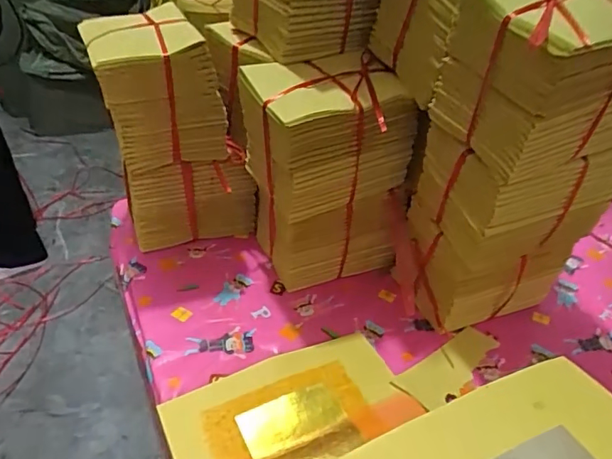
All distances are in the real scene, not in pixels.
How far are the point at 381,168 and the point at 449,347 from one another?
0.23 metres

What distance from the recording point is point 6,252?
1660 mm

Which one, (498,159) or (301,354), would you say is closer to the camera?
(498,159)

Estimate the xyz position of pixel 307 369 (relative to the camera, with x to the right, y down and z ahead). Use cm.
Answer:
(0.1, 14.5, 52.4)

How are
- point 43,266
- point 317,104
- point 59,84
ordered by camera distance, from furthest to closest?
1. point 59,84
2. point 43,266
3. point 317,104

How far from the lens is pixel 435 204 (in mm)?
554

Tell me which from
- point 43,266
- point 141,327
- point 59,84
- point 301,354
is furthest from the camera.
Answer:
point 59,84

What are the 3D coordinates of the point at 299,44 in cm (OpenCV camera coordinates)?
(-0.7, -20.0, 55.0)

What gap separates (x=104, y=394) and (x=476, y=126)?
1232 mm

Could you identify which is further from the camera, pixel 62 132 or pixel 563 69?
pixel 62 132

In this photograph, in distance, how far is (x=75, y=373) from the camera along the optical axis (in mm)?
1388

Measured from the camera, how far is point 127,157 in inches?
23.15

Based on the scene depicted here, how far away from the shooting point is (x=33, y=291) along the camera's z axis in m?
1.61

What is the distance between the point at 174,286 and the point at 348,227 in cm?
23.0

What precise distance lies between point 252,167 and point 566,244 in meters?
0.37

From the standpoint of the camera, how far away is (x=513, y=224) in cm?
48.7

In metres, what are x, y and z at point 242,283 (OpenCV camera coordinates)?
(-0.081, 0.068, 0.648)

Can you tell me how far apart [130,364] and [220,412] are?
102.7cm

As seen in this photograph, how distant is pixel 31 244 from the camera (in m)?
1.70

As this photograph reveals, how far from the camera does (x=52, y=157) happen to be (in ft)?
7.30

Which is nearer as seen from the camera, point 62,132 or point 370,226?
point 370,226

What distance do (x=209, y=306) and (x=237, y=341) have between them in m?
0.07

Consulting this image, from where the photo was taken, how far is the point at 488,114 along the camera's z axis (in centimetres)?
43.3
